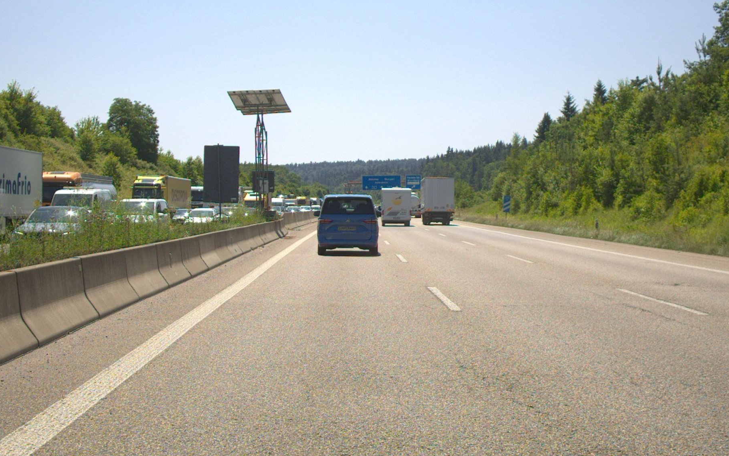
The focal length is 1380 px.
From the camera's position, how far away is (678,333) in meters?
16.3

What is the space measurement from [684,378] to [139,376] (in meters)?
4.78

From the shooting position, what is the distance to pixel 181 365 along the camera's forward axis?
12.6m

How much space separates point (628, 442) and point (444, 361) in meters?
4.57

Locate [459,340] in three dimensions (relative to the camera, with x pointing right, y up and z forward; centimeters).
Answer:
(105, -123, 1529)

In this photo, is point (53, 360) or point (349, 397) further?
point (53, 360)

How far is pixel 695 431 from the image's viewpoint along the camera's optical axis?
9.35 meters

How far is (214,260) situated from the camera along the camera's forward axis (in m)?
31.1

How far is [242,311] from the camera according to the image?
61.6 ft

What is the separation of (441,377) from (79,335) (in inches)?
197

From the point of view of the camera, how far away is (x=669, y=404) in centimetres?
1052

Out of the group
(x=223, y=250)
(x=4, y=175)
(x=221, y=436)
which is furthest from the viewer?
(x=4, y=175)

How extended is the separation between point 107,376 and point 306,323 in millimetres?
5461

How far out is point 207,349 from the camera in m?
14.2

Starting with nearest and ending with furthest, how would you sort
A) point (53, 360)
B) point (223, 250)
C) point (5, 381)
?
point (5, 381) < point (53, 360) < point (223, 250)

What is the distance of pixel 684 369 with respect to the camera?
12759 mm

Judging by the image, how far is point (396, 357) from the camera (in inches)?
531

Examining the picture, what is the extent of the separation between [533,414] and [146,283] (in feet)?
40.7

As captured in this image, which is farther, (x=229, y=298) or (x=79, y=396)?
(x=229, y=298)

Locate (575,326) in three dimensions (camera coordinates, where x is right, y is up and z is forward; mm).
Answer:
(2610, -1212, 17031)

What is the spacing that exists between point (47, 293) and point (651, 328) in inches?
286

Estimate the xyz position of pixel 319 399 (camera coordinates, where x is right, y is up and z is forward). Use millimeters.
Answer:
(-346, -1308, 10594)

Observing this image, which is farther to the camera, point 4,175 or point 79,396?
point 4,175
